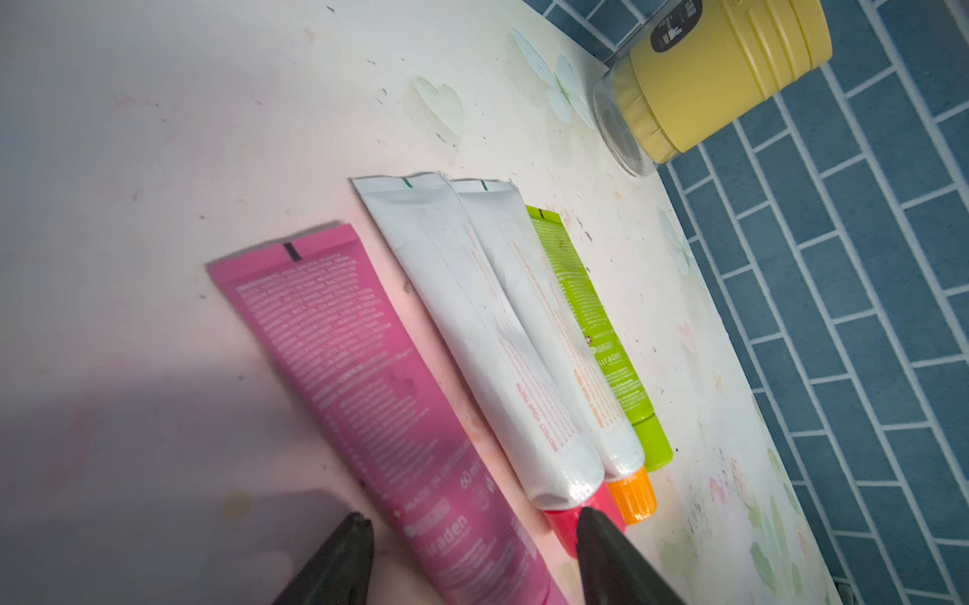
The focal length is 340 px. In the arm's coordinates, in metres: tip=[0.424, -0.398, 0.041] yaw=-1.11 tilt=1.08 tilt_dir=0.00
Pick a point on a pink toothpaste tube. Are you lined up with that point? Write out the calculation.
Pink toothpaste tube: at (357, 376)
Going straight down, the gripper lands at: (462, 508)
Gap right in the image ≈ -0.034 m
Gap up in the image ≈ 0.033 m
Image right, in the arm's axes = (cos(yaw), sin(yaw)) = (cos(-1.11), sin(-1.11)) = (0.445, -0.896)
Image up, in the arm's axes = (-sin(yaw), cos(yaw)) = (0.896, 0.445)
Move = gap right × image right + gap up × image up = -0.034 × (0.445, -0.896) + 0.033 × (0.896, 0.445) = (0.014, 0.045) m
Goal = tip + move = (0.424, -0.398) + (0.014, 0.045) = (0.438, -0.353) m
Length of the move = √(0.014² + 0.045²) = 0.047 m
Lined up (within 0.02 m)? 0.047 ≥ 0.02, so no
